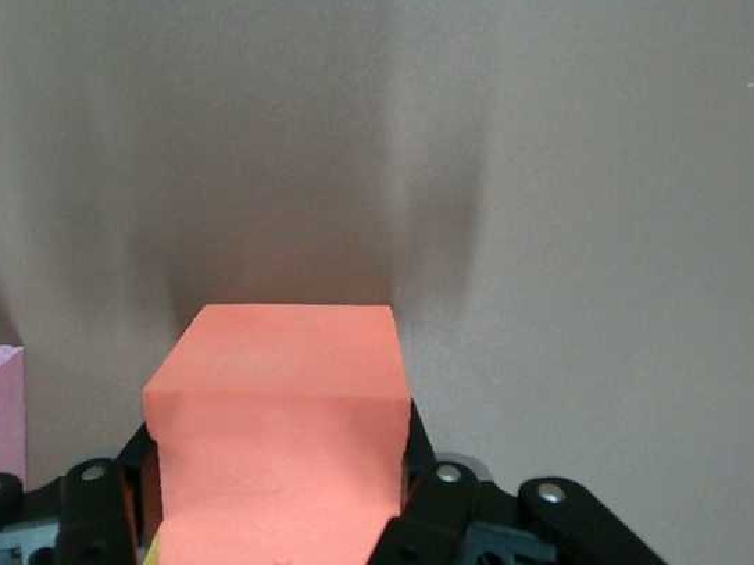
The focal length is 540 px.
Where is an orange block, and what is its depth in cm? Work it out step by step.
Position in the image: (278, 404)
Edges: (152, 434), (406, 434)
Size in the image = 406 - 152 = 254 px
True size ≈ 6.0 cm
Depth = focal length · true size / size in the image = 540 · 6.0 / 254 = 12.8 cm
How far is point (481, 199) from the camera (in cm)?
16.9
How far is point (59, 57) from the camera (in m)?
0.163
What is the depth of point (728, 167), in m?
0.165
